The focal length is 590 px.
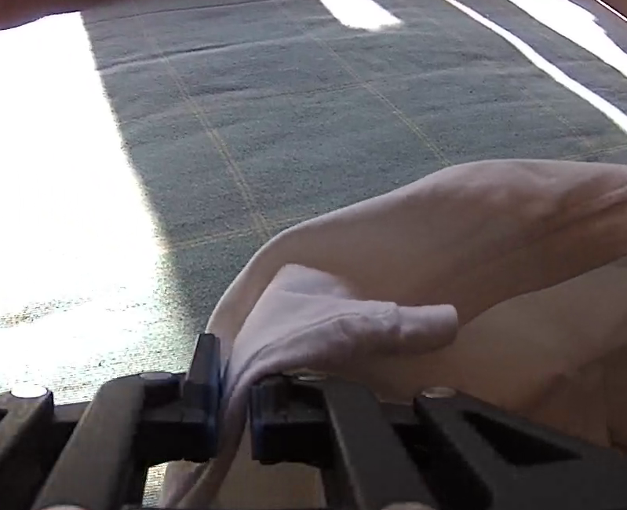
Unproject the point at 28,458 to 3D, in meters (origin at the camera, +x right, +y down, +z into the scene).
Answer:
(-0.041, 0.031, 0.075)

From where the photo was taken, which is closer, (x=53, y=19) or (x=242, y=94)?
(x=242, y=94)

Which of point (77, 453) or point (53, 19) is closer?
point (77, 453)

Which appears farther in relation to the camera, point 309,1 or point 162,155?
point 309,1

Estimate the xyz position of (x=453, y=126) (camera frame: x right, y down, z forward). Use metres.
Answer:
(0.122, -0.107, 0.482)

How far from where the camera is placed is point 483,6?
71.0 centimetres

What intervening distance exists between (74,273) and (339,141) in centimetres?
22.7

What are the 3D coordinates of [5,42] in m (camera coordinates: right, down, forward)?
(-0.326, -0.225, 0.531)

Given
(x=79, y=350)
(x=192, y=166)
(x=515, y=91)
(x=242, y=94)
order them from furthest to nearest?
1. (x=515, y=91)
2. (x=242, y=94)
3. (x=192, y=166)
4. (x=79, y=350)

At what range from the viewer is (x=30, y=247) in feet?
1.123

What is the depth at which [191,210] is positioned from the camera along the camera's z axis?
0.379 m

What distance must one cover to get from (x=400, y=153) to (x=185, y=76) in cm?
20.8

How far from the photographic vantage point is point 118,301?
32.2 centimetres

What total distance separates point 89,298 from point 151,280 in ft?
0.127

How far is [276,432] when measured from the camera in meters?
0.097

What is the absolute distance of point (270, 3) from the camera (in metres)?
0.628

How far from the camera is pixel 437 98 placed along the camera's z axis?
1.682ft

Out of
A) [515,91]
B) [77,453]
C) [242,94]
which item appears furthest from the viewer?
[515,91]

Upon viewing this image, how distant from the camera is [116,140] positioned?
42.8cm

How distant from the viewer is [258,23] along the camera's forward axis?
1.931 ft

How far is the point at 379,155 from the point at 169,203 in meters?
0.164

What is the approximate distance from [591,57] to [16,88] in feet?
2.165

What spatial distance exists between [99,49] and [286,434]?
533mm
